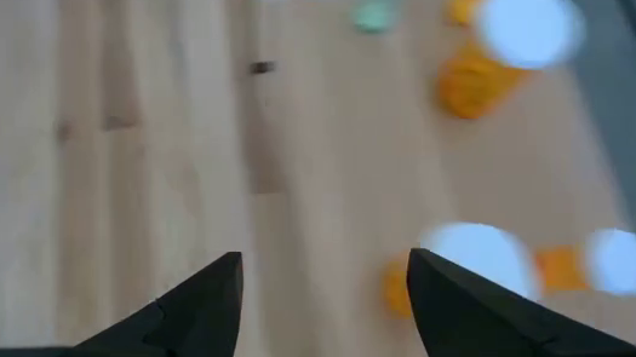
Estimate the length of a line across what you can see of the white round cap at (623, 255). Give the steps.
Actual span ≈ 2.7 cm
Edge pixels: (623, 231), (623, 294)
Apparent span = 294 - 231 = 63 px
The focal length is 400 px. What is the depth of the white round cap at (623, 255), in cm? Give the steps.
Depth = focal length * actual span / apparent span = 400 * 2.7 / 63 = 17.1 cm
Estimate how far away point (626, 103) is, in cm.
131.3
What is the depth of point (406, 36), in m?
0.260
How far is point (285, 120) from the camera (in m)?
0.238
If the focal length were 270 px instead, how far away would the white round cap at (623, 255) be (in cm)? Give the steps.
Depth = focal length * actual span / apparent span = 270 * 2.7 / 63 = 11.6 cm
